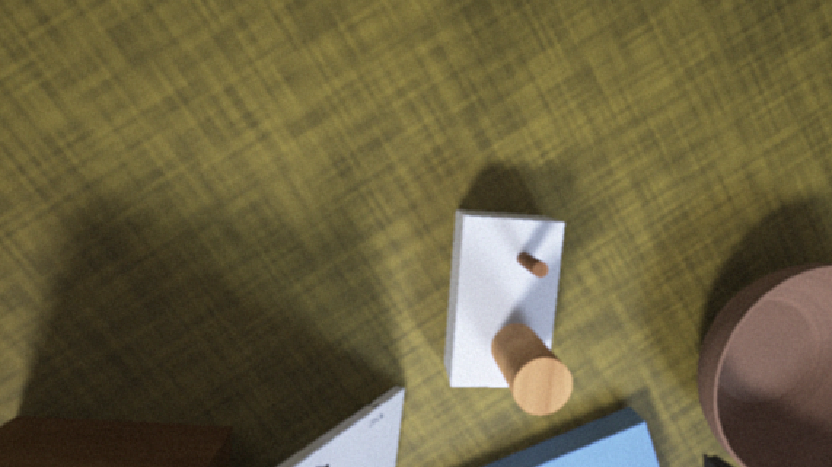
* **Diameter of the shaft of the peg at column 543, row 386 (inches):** 0.9
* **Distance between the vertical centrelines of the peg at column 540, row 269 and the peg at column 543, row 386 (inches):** 1.6
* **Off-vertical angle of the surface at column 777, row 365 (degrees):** 90
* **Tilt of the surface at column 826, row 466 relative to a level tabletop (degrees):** 83
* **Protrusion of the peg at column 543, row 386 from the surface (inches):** 1.7
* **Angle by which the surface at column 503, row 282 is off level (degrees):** 0
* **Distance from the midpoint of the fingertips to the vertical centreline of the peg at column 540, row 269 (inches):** 1.9
